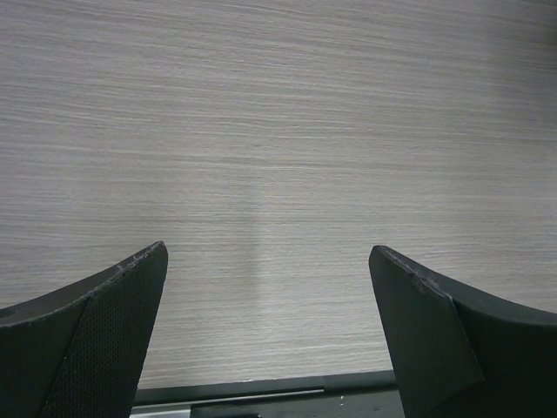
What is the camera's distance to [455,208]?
41.8cm

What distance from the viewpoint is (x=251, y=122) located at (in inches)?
15.03

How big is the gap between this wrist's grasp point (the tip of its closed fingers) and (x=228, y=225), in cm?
21.5

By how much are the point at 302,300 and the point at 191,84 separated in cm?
26.4

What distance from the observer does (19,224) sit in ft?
1.04

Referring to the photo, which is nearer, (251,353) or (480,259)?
(251,353)

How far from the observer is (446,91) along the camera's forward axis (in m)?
0.44

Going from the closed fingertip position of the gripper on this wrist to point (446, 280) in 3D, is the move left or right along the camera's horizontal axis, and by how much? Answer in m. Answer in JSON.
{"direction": "right", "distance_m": 0.053}

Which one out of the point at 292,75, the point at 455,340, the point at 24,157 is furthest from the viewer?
the point at 292,75

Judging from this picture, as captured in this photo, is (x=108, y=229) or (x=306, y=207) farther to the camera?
(x=306, y=207)

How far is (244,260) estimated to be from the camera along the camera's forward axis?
0.36 m

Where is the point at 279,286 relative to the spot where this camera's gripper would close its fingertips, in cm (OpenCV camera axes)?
(0.4, 6.1, 21.0)

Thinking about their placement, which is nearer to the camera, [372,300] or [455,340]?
[455,340]

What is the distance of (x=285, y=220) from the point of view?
37.2 centimetres

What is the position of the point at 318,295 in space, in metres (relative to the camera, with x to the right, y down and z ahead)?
(0.042, 0.091, 0.366)

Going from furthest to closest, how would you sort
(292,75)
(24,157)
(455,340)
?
(292,75) → (24,157) → (455,340)

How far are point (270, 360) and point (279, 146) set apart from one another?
22.7cm

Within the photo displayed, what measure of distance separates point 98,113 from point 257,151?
0.550 feet

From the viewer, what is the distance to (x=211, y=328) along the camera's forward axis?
338mm

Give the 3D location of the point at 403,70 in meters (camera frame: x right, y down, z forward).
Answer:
(0.159, -0.179, 0.435)

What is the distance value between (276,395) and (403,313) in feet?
0.90

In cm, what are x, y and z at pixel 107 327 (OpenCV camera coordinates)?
(-4.9, 3.3, 9.6)

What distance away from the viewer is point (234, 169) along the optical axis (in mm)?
369

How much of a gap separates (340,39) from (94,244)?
36.7 centimetres

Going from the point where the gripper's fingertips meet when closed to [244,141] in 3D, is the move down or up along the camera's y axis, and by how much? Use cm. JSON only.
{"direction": "up", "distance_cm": 9.5}

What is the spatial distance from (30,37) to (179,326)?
332 mm

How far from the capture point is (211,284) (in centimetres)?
34.5
